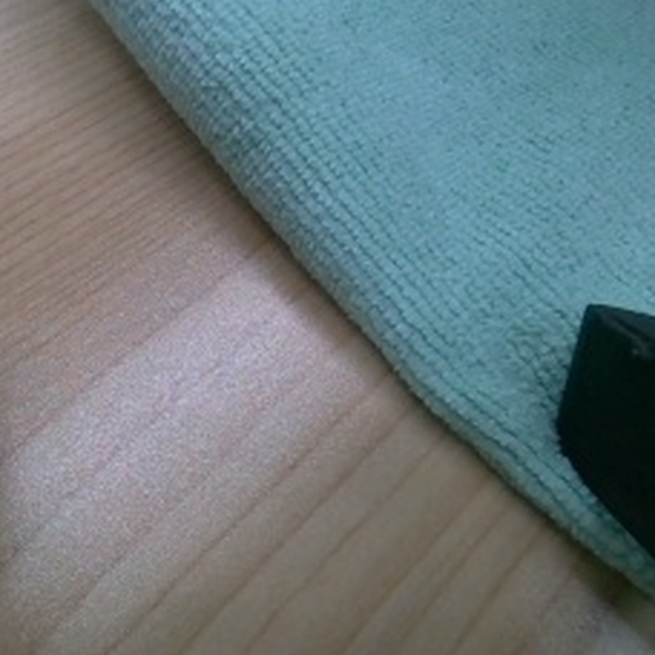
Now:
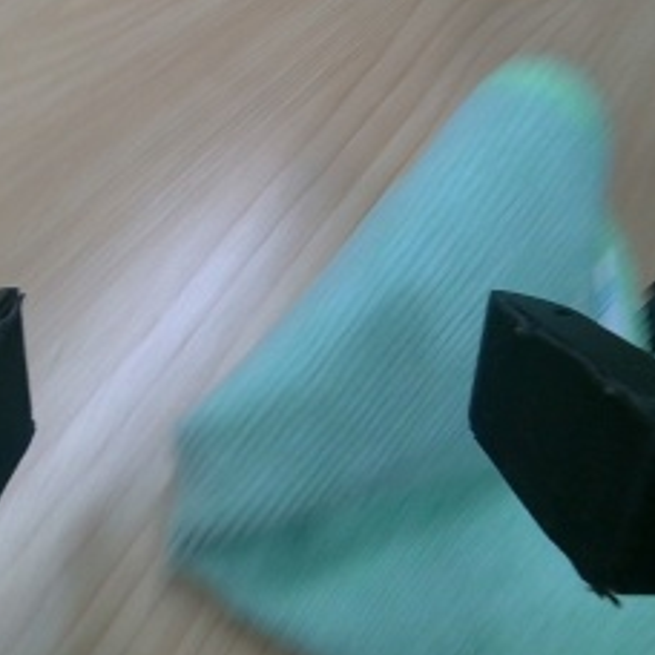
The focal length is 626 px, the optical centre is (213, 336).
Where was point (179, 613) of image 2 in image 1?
[447, 482]
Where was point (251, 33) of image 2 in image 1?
out of view
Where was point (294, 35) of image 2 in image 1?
out of view
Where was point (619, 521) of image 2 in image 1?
on the gripper
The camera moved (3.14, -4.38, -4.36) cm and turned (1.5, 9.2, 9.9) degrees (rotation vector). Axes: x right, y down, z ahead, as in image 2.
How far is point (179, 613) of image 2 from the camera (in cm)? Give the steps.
Match in image 1: (447, 482)
Lens distortion: small
Corrected for the turn = (447, 482) rotated by (-1.5, -9.2, -9.9) degrees = (361, 460)
Parallax in x = 361 - 179 = 182 px
Pixels from centre = 361 - 213 = 148 px
Depth = (focal length * move right - pixels from centre * move ahead) / parallax = (626 * 3.14 - 148 * (-4.36)) / 182 = (1965.64 - (-645.28)) / 182 = 2610.92 / 182 = 14.3 cm
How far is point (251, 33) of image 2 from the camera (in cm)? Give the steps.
Match in image 1: out of view, so can't triangulate
Depth: about 23.0 cm
